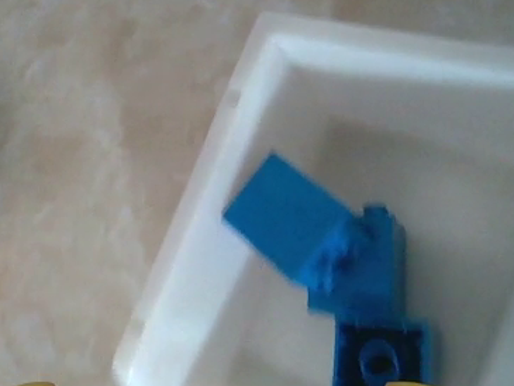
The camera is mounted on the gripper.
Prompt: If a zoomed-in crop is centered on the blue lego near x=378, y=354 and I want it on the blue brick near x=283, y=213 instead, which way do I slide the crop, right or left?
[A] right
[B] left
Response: B

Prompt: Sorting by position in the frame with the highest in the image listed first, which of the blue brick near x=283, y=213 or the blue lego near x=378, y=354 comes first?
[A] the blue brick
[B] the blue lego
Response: A

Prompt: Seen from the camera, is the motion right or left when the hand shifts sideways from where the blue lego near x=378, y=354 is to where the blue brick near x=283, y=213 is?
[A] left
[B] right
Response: A

